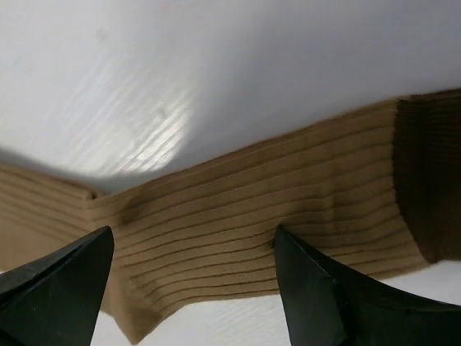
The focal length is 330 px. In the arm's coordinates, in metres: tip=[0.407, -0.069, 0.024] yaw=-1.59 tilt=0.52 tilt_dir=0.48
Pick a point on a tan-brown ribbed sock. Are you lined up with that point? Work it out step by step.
Tan-brown ribbed sock: pixel (194, 229)
Where the gripper would land: (193, 234)
Gap right in the picture ≈ 0.001 m
Gap up in the picture ≈ 0.002 m
Picture right, in the arm's axes = (cos(yaw), sin(yaw)) = (cos(-1.59), sin(-1.59)) = (-0.019, -1.000)
Picture up, in the arm's axes = (-sin(yaw), cos(yaw)) = (1.000, -0.019)
Move = gap right × picture right + gap up × picture up = 0.001 × (-0.019, -1.000) + 0.002 × (1.000, -0.019) = (0.002, -0.001) m
New position = tip + move = (0.407, -0.069) + (0.002, -0.001) = (0.409, -0.070) m
Length of the move = √(0.002² + (-0.001)²) = 0.002 m
Lined up (within 0.02 m)? 0.002 < 0.02, so yes
